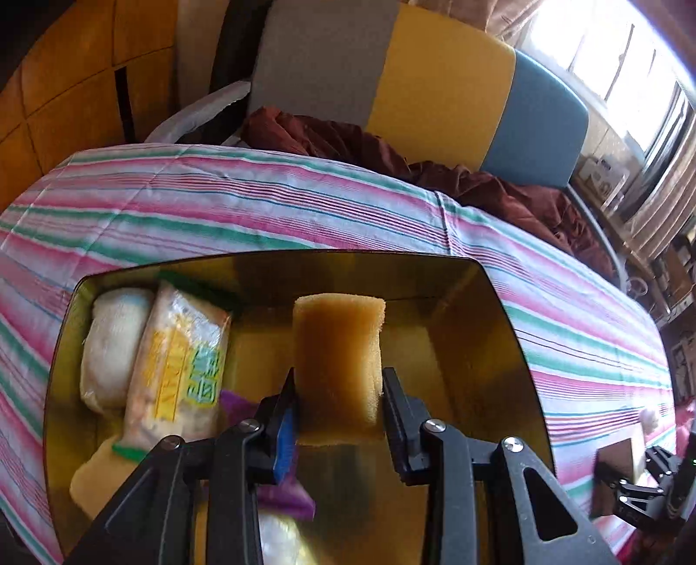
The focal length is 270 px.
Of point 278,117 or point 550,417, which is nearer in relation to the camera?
point 550,417

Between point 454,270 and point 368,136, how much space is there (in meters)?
0.298

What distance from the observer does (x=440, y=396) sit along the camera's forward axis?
0.164 metres

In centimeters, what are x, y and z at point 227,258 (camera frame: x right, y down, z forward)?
(-6.3, -2.4, 13.5)

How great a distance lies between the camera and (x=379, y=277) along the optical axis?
0.552 feet

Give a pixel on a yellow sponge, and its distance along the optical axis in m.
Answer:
(337,361), 0.092 m

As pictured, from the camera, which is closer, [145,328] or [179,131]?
[145,328]

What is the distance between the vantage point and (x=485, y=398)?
0.504 ft

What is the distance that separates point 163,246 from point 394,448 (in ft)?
0.747

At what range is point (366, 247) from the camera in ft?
0.733

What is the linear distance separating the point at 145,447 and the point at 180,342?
0.193 ft

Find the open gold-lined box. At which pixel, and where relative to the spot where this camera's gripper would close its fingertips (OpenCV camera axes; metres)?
(500,348), offset (0.098, -0.007, 0.012)

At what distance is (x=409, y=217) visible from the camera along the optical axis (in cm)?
25.6

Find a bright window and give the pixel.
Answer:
[631,57]

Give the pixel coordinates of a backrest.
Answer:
[418,83]

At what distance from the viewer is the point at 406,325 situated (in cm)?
18.9

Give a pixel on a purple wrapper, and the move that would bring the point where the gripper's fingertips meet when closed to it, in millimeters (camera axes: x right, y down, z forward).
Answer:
(283, 496), offset (-27, 54, -33)

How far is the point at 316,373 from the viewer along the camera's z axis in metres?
0.091

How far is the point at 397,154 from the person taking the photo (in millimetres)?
349

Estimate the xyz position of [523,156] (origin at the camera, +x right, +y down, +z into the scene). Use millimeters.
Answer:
(580, -471, 615)

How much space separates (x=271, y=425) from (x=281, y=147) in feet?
1.156

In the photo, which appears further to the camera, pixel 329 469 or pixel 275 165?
pixel 275 165

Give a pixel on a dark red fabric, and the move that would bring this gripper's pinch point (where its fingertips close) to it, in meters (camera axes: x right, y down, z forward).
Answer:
(479,183), offset (0.187, -0.198, 0.174)
